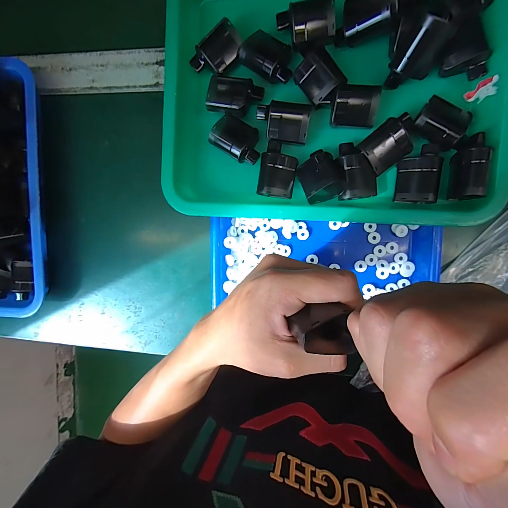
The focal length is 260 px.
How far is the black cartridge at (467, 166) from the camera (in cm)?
23.9
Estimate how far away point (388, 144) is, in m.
0.24
